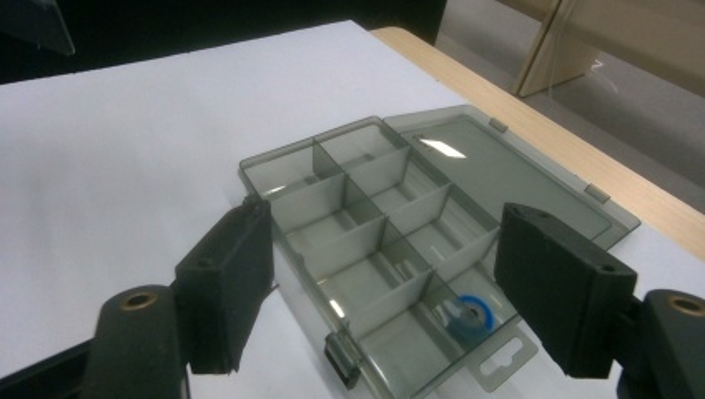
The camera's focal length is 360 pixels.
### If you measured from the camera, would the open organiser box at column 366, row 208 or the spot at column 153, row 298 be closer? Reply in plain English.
The spot at column 153, row 298 is closest.

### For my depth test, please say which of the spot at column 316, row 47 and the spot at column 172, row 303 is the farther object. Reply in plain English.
The spot at column 316, row 47 sits farther back.

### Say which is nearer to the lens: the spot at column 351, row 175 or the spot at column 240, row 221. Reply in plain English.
The spot at column 240, row 221 is closer to the camera.

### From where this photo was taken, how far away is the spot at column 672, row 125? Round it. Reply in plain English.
Its depth is about 163 cm.

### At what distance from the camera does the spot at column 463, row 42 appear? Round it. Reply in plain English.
It's about 214 cm away.

